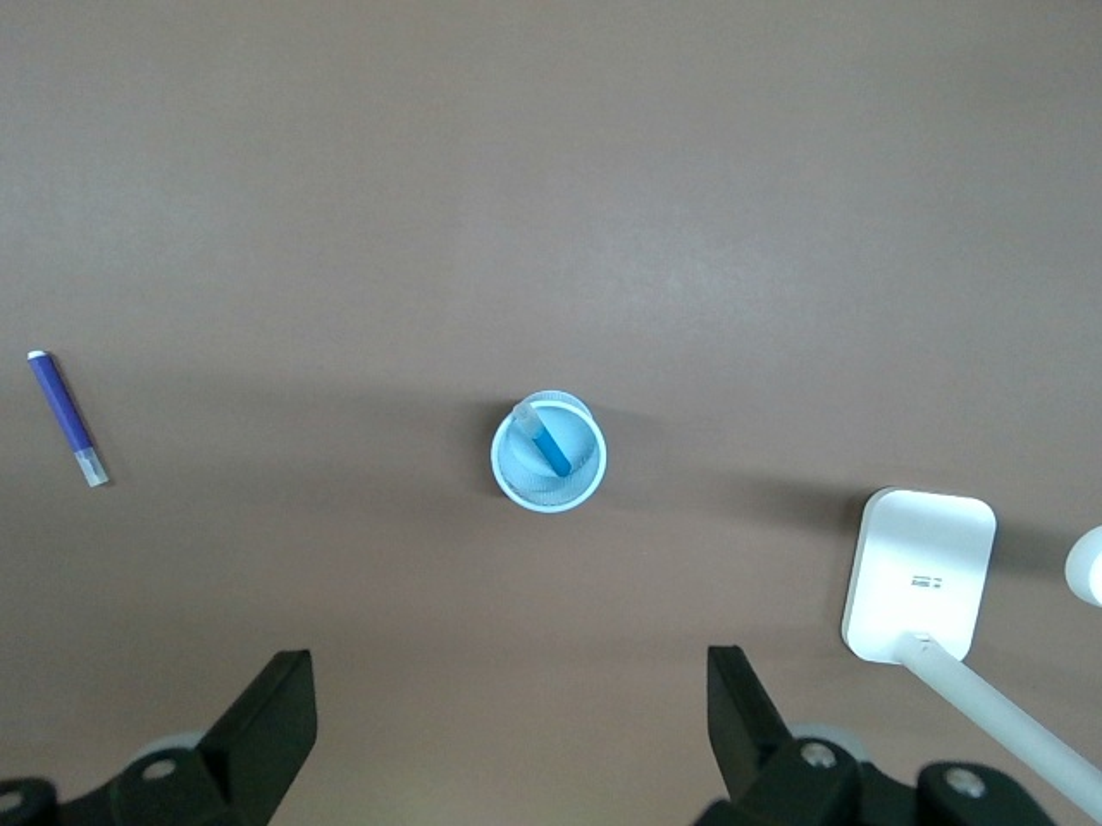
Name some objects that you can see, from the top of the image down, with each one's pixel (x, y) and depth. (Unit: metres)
1. blue marker: [42, 363]; 0.594 m
2. blue marker: [526, 415]; 0.504 m
3. light blue pen holder: [517, 465]; 0.590 m
4. white desk lamp: [918, 575]; 0.608 m

